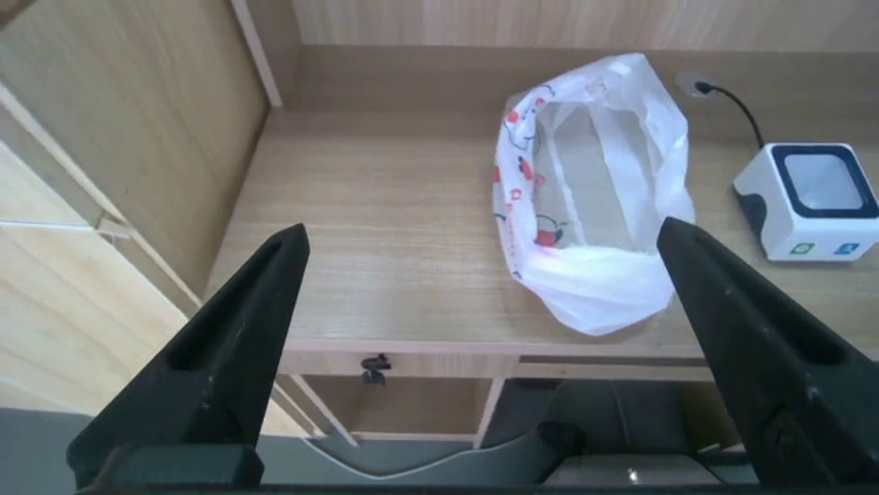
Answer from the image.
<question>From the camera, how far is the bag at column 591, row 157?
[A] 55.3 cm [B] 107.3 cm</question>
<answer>[A]</answer>
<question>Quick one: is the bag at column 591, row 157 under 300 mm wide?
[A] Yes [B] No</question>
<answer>[A]</answer>
